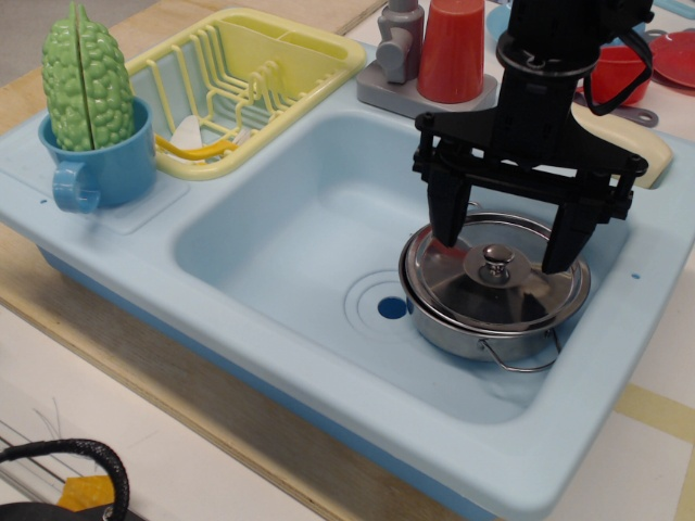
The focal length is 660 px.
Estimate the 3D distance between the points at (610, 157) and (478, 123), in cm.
6.0
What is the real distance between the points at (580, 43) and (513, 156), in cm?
5.5
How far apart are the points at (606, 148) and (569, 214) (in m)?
0.033
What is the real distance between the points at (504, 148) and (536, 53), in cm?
4.6
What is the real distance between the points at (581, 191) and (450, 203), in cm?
5.9
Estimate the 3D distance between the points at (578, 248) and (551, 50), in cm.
9.8
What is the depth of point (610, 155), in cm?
28.6
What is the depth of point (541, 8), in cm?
24.4
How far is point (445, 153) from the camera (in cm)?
30.8
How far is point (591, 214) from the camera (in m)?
0.291
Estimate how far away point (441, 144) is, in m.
0.310
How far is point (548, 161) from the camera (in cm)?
28.4
